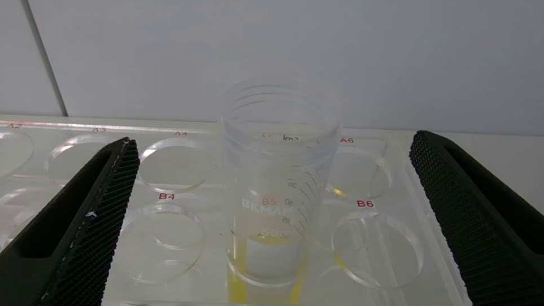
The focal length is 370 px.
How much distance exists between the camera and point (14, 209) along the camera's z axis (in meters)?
0.18

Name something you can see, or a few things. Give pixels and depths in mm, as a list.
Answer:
- yellow test tube (272,224): 104 mm

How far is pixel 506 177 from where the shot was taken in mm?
267

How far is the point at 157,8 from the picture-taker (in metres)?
0.22

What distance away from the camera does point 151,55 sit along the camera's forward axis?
0.24 meters

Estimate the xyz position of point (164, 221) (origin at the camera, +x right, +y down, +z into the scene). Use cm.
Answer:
(-5.8, 3.6, 19.2)

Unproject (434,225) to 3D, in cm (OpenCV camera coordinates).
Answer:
(9.7, 4.4, 22.6)

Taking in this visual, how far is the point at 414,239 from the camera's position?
215mm

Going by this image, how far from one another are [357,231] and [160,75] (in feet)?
0.54

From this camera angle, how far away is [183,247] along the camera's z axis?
0.18 metres

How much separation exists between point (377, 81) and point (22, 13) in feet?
0.78

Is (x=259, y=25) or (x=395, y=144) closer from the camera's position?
(x=259, y=25)

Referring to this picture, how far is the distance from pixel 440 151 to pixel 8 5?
0.822 feet

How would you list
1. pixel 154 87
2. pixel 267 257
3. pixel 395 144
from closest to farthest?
pixel 267 257 < pixel 154 87 < pixel 395 144

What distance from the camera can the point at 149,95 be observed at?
262 mm

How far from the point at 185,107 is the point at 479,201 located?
0.712ft

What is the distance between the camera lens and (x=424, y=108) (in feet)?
0.94

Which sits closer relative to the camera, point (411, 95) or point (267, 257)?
point (267, 257)
